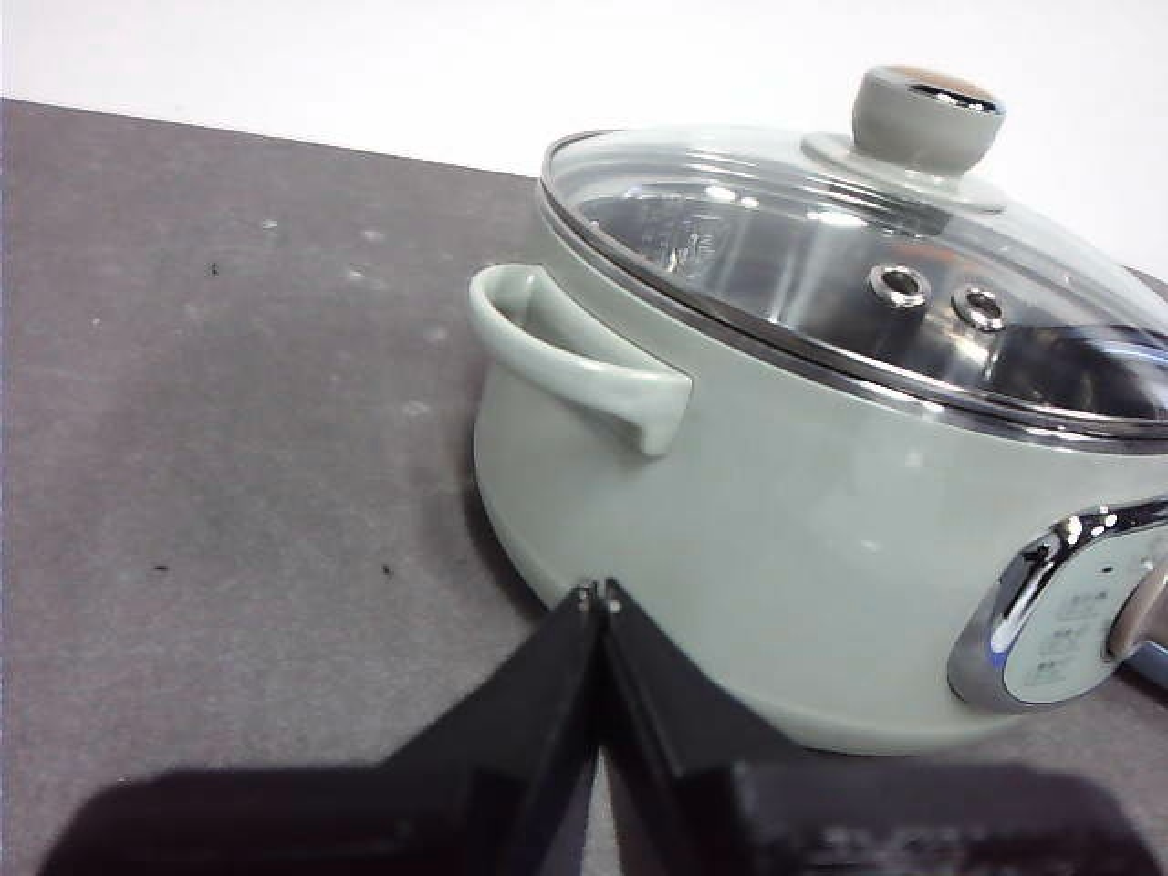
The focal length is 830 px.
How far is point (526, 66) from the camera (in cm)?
73.3
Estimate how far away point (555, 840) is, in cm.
9.3
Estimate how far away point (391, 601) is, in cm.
29.2
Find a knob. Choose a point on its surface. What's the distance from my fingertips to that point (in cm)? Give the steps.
Where the fingertips would meet: at (597, 606), depth ~ 13.3 cm
Knob: at (918, 119), depth ~ 25.6 cm
Forward = object depth - fingertip depth = 25.6 - 13.3 = 12.3 cm
Right of the fingertips ~ 9.9 cm
Down from the fingertips ~ -12.5 cm
Total distance = sqrt(forward**2 + right**2 + down**2) = sqrt(12.3**2 + 9.9**2 + (-12.5)**2) = 20.1 cm
